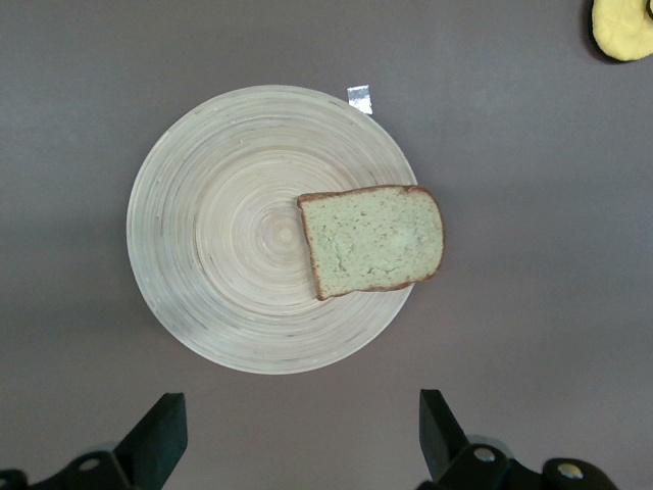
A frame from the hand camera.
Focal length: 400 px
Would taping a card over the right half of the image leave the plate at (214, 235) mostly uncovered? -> yes
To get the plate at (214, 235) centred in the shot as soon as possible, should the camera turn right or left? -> left
